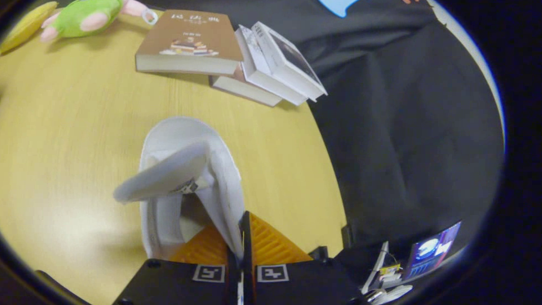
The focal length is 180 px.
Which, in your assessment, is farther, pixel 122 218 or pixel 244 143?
pixel 244 143

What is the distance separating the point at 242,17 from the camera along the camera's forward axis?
1.654ft

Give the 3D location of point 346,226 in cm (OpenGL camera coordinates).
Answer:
(22.4, -24.0, -45.3)

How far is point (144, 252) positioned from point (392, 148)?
874 mm

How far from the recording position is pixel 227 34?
0.938 feet

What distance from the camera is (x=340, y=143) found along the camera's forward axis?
2.813ft

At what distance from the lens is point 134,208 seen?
0.152 meters

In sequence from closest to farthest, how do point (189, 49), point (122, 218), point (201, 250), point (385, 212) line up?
point (201, 250)
point (122, 218)
point (189, 49)
point (385, 212)

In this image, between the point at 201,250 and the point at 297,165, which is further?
the point at 297,165

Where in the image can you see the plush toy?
(89, 14)

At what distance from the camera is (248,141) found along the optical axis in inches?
12.56

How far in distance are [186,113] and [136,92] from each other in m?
0.087

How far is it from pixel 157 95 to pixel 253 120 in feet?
0.615

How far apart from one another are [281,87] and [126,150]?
0.316 meters

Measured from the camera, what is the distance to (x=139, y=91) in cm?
19.6

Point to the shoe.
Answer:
(194, 174)

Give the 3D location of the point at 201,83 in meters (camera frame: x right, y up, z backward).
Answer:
(-0.120, 0.142, -0.287)

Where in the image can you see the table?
(66, 163)

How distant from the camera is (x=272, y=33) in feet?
1.368

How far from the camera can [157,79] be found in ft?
0.732
